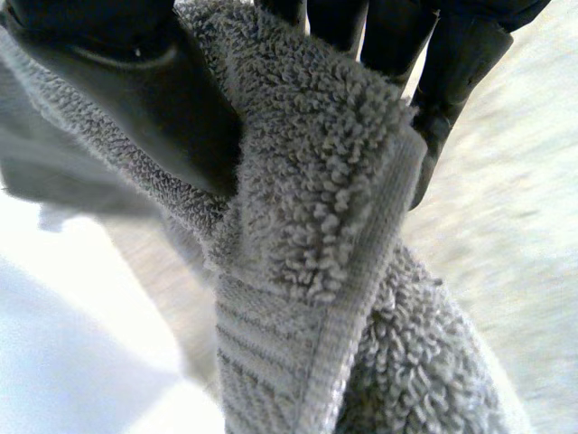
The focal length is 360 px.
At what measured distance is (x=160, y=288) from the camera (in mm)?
716

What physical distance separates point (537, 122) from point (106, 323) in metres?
0.76

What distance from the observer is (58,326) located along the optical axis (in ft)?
1.54

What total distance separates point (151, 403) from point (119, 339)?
0.12 meters

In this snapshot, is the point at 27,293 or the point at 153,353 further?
the point at 153,353

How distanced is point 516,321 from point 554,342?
0.05 metres

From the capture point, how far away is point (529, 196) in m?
0.54

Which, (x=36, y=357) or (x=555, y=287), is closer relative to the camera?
(x=36, y=357)

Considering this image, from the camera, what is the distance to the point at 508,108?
0.60 meters

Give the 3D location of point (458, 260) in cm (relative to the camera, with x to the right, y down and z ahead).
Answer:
(26.7, 7.2, 54.9)

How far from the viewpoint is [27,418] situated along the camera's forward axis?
34.6 cm

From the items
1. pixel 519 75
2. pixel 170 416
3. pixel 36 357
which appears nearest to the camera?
pixel 36 357

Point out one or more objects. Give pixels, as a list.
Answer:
- towel [315,208]

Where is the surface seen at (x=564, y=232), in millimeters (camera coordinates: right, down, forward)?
(405, 27, 513)

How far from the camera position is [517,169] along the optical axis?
1.841ft

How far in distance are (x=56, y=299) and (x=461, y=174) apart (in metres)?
0.66

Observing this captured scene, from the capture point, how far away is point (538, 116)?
0.58 meters

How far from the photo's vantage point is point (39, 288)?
50.2cm
